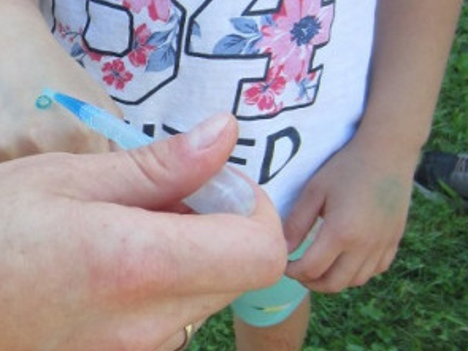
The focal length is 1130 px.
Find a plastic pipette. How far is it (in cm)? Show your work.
Position in the image: (132, 138)
Opposite edges: (43, 91), (251, 210)
Span in the image = √((251 − 43)² + (210 − 91)²) = 240 px
Physical span ≈ 10.5 cm
Depth = focal length × physical span / span in the image = 1130 × 10.5 / 240 = 49.4 cm
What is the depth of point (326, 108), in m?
0.69
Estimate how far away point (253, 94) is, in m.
0.66
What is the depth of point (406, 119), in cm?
69.6
